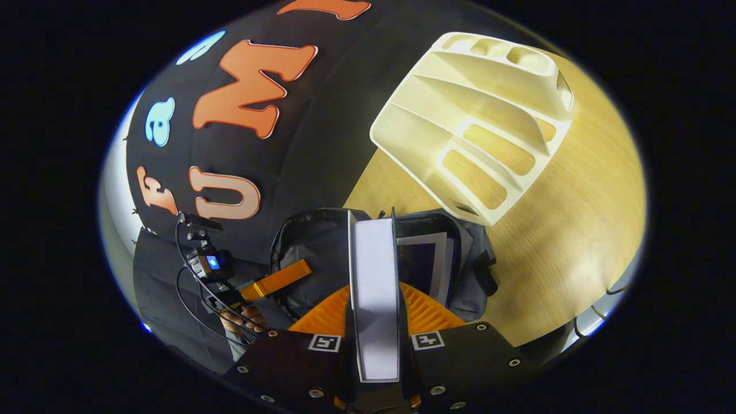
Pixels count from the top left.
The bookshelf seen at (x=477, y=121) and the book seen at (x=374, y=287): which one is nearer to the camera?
book
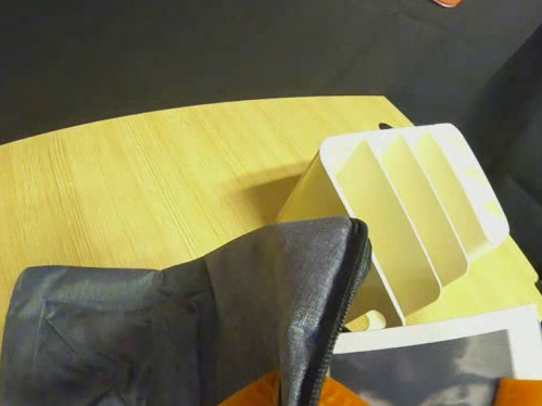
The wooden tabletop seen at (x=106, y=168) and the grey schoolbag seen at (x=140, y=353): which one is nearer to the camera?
grey schoolbag
